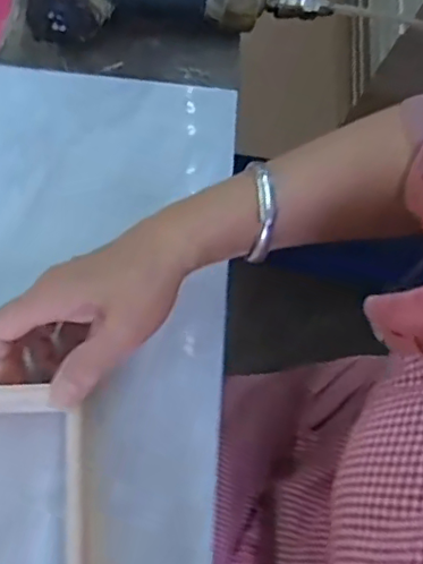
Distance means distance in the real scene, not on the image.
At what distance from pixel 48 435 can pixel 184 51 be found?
345mm

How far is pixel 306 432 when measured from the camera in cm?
53.2

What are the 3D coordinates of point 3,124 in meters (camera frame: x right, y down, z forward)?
(-0.169, -0.129, 0.499)

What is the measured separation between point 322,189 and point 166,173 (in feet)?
0.541

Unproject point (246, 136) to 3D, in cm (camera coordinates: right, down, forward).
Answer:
(5.4, -24.4, 108.5)

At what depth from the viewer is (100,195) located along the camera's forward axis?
0.505m

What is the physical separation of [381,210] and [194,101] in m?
0.203

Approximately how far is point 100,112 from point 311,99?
0.588 meters

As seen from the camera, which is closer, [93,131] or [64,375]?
[64,375]

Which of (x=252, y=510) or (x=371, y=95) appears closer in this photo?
(x=252, y=510)

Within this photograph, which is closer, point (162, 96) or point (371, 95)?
point (162, 96)

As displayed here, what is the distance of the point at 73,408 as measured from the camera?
0.382m

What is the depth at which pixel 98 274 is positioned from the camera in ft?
1.248

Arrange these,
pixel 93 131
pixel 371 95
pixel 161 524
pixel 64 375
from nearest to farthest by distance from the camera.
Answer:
1. pixel 64 375
2. pixel 161 524
3. pixel 93 131
4. pixel 371 95

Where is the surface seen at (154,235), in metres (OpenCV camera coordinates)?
(-0.034, -0.028, 0.379)

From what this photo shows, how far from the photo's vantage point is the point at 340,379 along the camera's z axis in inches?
21.60

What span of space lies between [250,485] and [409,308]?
301mm

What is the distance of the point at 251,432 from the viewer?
56.2 centimetres

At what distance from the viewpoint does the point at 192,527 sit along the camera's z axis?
0.441 metres

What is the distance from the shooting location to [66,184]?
19.76 inches

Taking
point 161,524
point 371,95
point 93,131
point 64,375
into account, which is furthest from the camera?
point 371,95

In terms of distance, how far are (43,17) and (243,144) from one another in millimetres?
615

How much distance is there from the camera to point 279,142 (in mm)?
1081
